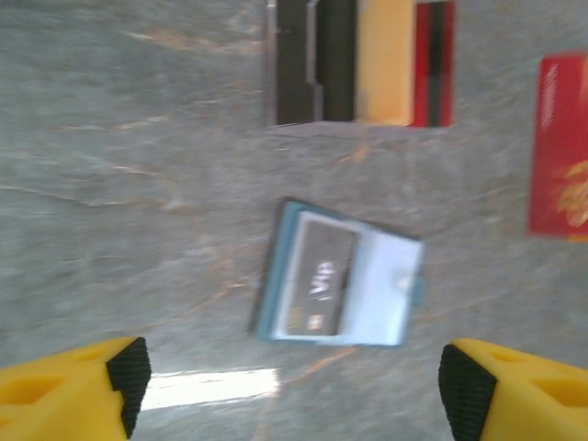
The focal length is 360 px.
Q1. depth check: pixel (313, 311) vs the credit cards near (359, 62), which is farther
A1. pixel (313, 311)

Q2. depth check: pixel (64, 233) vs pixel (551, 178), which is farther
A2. pixel (64, 233)

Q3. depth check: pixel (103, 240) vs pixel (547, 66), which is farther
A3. pixel (103, 240)

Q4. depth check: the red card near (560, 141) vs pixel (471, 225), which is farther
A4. pixel (471, 225)

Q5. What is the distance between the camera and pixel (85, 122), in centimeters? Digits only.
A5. 20.3

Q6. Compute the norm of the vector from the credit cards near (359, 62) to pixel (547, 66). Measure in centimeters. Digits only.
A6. 10.3

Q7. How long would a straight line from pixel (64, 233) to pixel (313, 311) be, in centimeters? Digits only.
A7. 17.5

